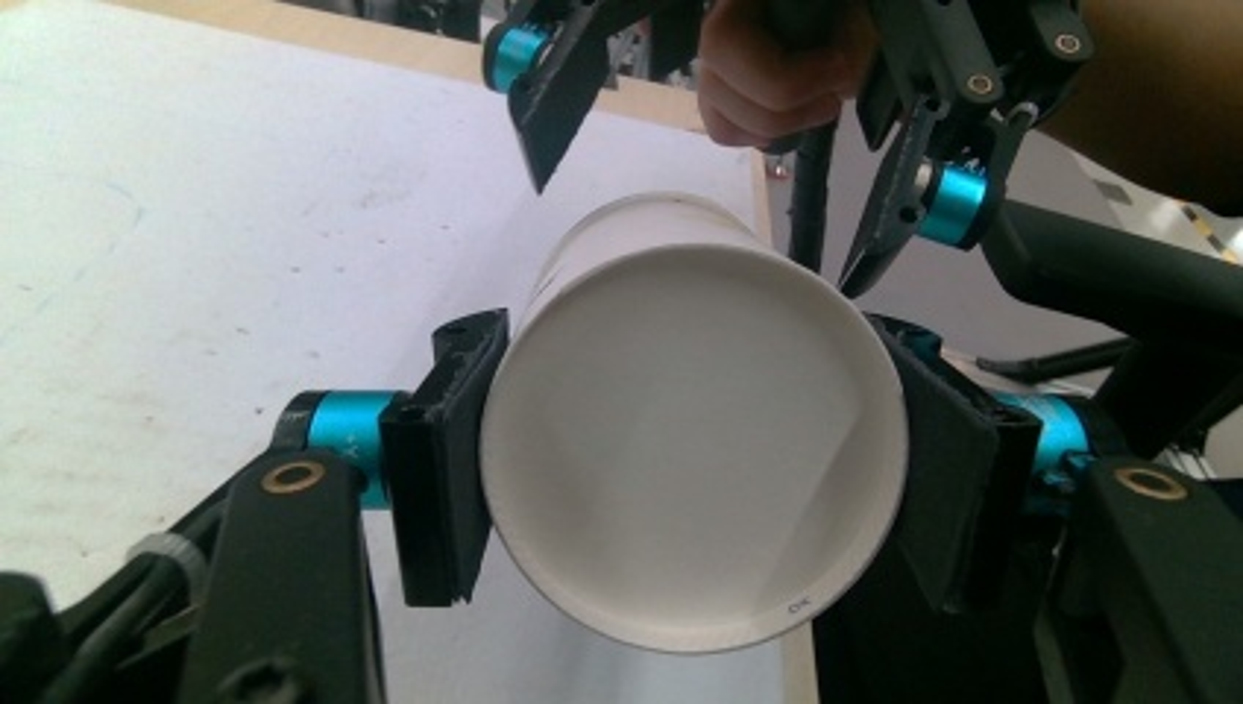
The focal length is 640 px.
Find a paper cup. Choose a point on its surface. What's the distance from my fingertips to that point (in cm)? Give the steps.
Where the fingertips would meet: at (675, 393), depth ≈ 11.4 cm
Paper cup: at (693, 447), depth ≈ 8.2 cm
Forward = object depth - fingertip depth = 8.2 - 11.4 = -3.2 cm
Right of the fingertips ≈ 0.0 cm
Down from the fingertips ≈ 0.5 cm
Distance = sqrt(forward^2 + right^2 + down^2) = sqrt((-3.2)^2 + 0.0^2 + 0.5^2) = 3.2 cm
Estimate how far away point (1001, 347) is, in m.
1.198
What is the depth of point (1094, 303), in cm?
34.0
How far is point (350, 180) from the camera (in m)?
0.348
